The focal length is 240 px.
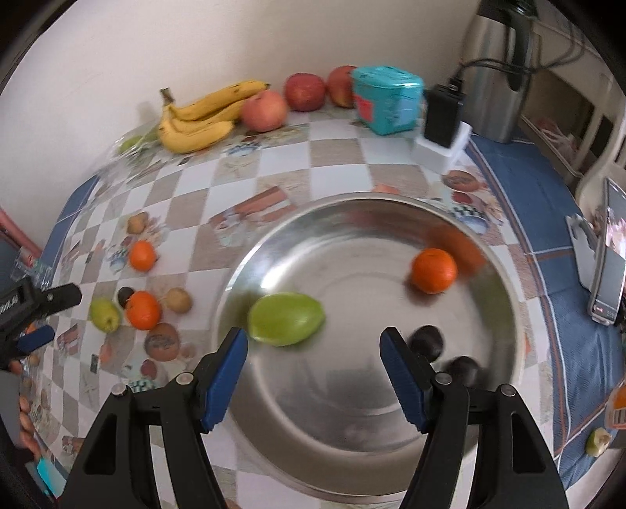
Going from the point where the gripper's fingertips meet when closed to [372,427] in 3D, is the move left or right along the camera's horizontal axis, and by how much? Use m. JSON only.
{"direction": "right", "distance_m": 0.042}

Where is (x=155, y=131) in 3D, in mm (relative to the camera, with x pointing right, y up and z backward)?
(-324, 287, -360)

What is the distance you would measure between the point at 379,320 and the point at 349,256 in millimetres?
61

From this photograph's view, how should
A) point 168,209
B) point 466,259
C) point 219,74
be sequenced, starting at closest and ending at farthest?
point 466,259 → point 168,209 → point 219,74

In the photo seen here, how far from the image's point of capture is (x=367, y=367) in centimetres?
16.3

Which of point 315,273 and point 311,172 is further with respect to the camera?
point 311,172

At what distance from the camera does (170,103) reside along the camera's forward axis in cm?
31.5

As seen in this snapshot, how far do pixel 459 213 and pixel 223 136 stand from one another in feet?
1.15

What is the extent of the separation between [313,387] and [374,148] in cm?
27.4

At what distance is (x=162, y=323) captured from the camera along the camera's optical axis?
0.20 meters

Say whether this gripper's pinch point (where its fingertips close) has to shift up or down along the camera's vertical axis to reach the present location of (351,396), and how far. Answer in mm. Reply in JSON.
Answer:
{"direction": "down", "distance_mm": 56}

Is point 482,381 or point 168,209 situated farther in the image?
point 168,209

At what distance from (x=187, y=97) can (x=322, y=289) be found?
49.3cm

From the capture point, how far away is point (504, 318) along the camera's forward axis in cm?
13.5

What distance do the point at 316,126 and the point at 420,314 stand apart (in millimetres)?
294

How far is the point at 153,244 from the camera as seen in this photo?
0.26m

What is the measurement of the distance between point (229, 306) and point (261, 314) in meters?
0.03

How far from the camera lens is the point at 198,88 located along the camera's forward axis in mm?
346

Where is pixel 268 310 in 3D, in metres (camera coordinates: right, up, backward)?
(-0.029, -0.028, -0.158)

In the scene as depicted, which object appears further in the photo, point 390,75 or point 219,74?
point 219,74

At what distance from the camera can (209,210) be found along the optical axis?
0.860 ft

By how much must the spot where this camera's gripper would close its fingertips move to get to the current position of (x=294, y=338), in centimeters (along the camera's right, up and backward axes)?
(-1.3, -1.0, -3.0)

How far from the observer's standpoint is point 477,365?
0.13 meters

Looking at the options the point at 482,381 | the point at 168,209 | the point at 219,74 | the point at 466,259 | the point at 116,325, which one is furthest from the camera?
the point at 219,74

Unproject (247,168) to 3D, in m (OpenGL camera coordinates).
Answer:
(-0.084, 0.131, -0.285)

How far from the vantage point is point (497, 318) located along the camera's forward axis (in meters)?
0.14

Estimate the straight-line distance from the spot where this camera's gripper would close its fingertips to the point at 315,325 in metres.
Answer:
0.04
